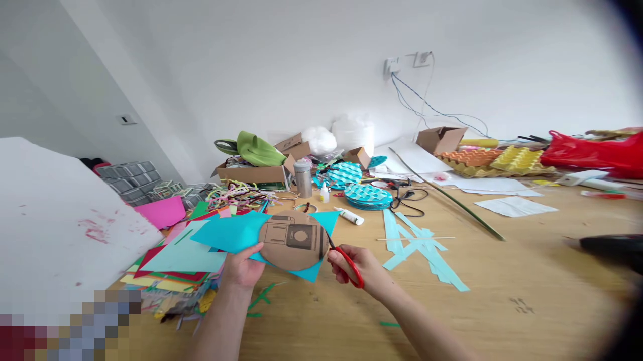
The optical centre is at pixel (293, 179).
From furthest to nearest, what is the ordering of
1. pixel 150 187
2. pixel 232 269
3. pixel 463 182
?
1. pixel 150 187
2. pixel 463 182
3. pixel 232 269

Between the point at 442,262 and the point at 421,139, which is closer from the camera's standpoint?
the point at 442,262

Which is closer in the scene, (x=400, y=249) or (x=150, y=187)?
(x=400, y=249)

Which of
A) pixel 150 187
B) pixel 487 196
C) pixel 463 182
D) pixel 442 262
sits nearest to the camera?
pixel 442 262

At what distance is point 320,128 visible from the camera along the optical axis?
103.7cm

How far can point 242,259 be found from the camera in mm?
287

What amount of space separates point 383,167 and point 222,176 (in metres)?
0.838

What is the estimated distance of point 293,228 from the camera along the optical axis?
0.328 m

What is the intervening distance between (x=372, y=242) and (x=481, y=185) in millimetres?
653

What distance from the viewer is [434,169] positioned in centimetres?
78.3

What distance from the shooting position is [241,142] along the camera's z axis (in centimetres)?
59.3

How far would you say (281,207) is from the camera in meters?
0.628

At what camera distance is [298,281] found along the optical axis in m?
0.352

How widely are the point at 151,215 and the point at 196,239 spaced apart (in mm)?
430

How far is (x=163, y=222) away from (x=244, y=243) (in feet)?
1.493

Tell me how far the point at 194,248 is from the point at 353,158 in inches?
33.05

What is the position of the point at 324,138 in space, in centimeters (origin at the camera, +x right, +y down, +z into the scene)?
(19.4, -34.5, 98.9)

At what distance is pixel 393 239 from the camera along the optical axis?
0.429 m

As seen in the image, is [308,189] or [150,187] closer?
[308,189]

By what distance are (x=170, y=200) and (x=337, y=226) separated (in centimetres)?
71.6

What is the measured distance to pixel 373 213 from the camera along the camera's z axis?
21.26 inches

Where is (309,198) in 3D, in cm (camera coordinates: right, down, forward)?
(7.0, 10.8, 68.0)

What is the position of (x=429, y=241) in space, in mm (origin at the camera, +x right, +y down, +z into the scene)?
(359, 216, 414)
